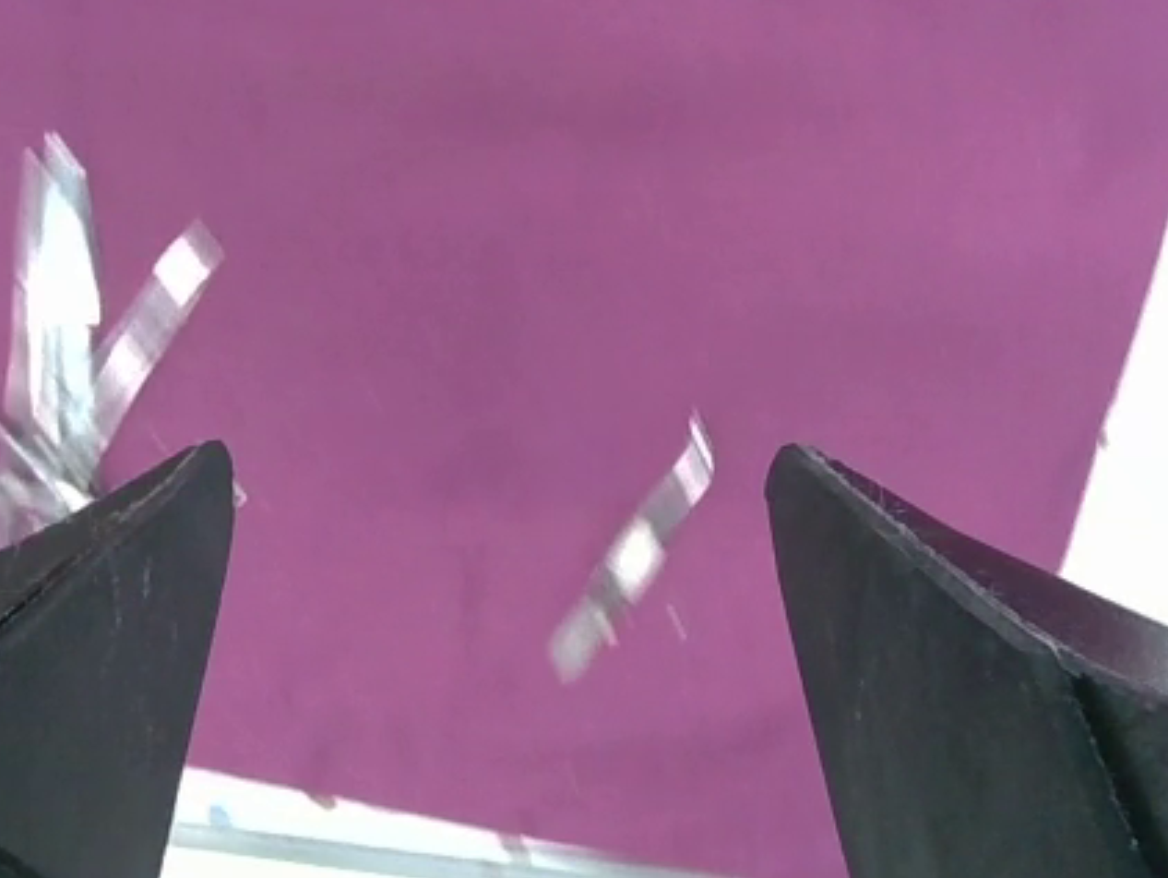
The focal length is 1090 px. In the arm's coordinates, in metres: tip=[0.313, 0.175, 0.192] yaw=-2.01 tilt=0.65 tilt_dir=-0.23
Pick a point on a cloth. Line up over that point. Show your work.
Cloth: at (737, 67)
Going straight down, the gripper lands at: (600, 258)
Offset right in the picture ~ 0.037 m
Offset up in the picture ~ 0.054 m
Picture right, in the arm's axes = (cos(yaw), sin(yaw)) = (cos(-2.01), sin(-2.01)) = (-0.425, -0.905)
Picture up, in the arm's axes = (-sin(yaw), cos(yaw)) = (0.905, -0.425)
Move = offset right * picture right + offset up * picture up = 0.037 * (-0.425, -0.905) + 0.054 * (0.905, -0.425) = (0.033, -0.056) m
Target = tip + move = (0.313, 0.175) + (0.033, -0.056) = (0.346, 0.119) m
Distance to move = sqrt(0.033**2 + (-0.056)**2) = 0.065 m
Already lined up (within 0.02 m)? 0.065 >= 0.02, so no
